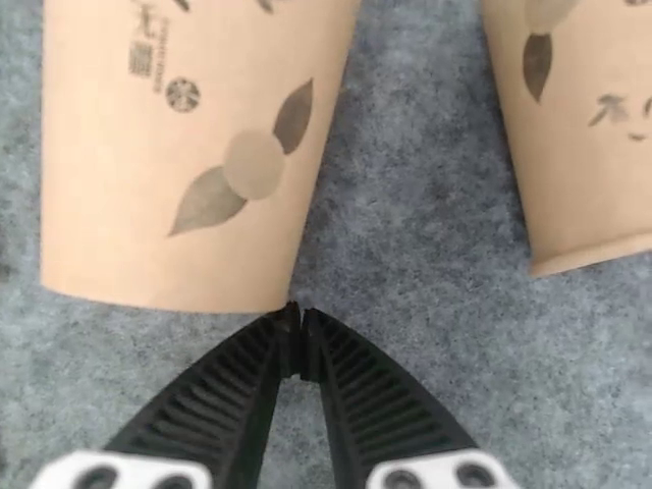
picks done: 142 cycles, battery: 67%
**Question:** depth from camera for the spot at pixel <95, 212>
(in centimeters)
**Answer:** 8.6 centimetres

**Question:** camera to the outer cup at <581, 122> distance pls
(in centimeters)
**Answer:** 9.7 centimetres

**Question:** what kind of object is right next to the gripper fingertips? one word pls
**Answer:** Cup

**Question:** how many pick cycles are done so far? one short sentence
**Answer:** 142 cycles are done so far.

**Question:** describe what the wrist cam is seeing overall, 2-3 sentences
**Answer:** Two tan paper cups with leaf-and-circle prints are on a mottled grey, felt-like surface, one at upper left and one cut off at the upper right. The gripper's two black ribbed fingers come in from the bottom with their tips close together near the left cup. White mounts with dark round holes show at the bottom edge.

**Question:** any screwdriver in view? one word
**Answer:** No

